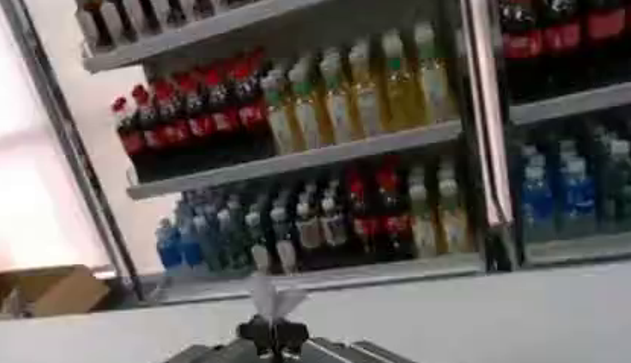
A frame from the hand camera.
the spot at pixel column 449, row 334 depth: 401 millimeters
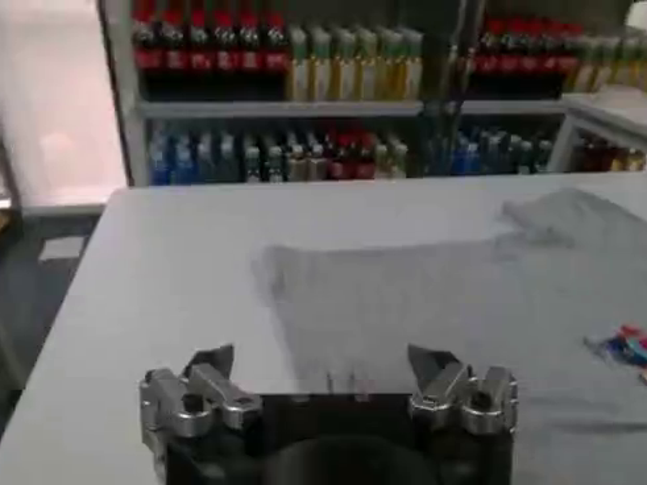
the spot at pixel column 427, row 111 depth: 1411 millimeters
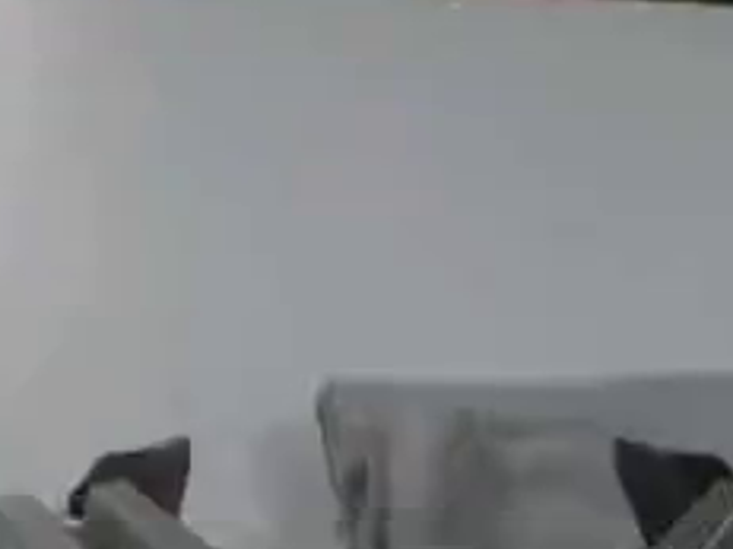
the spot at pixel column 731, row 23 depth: 611 millimeters
